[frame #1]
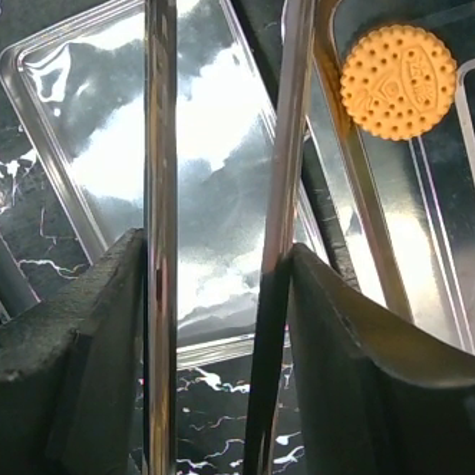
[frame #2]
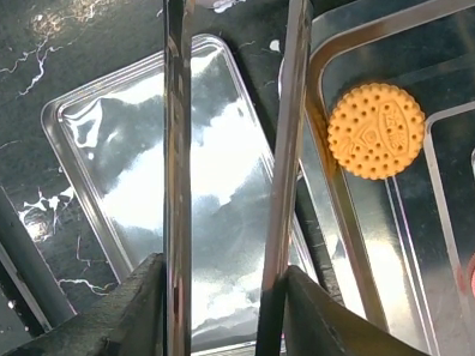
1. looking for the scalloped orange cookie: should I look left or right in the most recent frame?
right
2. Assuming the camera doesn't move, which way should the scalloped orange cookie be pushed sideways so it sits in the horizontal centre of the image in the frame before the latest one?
left
